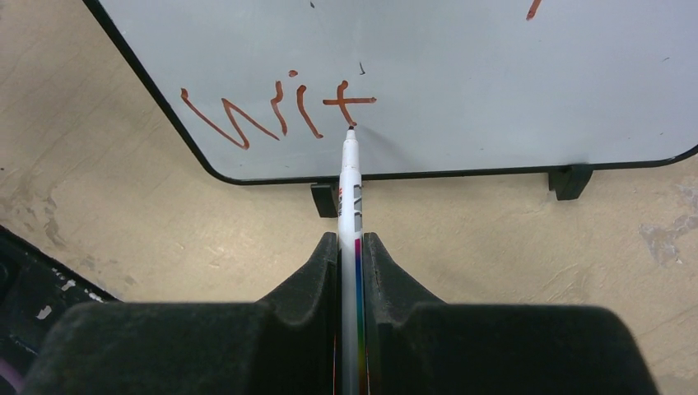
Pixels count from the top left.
What distance is the spot at (588, 303) from the camera at, in meters?
0.251
Could you estimate how far the spot at (205, 193) is from the camera, in meters?
0.267
Along the viewing direction, how far away is the spot at (237, 46), in meters?
0.156
Range to the spot at (648, 362), in meters?
0.250
how far is the spot at (237, 46) from the spot at (205, 193) in real life
Give it in meters.
0.140
Which lies at a shorter distance from the camera: the spot at (520, 180) or the spot at (357, 20)?
spot at (357, 20)
I want to know how far the spot at (525, 219) is from the camera. Give it in meters.
0.252
Give me the direct distance from the spot at (588, 303) to the spot at (525, 219). Give it in meters.
0.075
